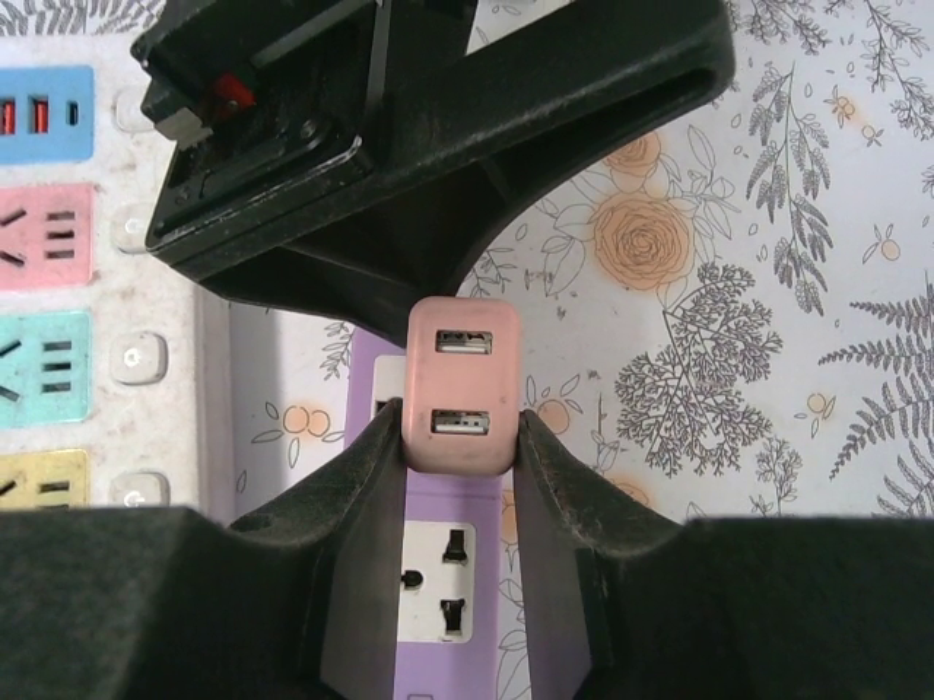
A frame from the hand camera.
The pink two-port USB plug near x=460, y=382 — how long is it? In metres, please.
~0.039 metres
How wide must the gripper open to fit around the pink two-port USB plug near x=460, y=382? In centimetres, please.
~2.5 centimetres
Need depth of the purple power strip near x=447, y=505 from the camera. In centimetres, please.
~17.0 centimetres
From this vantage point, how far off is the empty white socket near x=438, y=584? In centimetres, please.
~16.7 centimetres
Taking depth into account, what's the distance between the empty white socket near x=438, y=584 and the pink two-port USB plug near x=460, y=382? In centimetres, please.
~7.4 centimetres
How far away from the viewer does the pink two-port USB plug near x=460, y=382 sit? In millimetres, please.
~126 millimetres
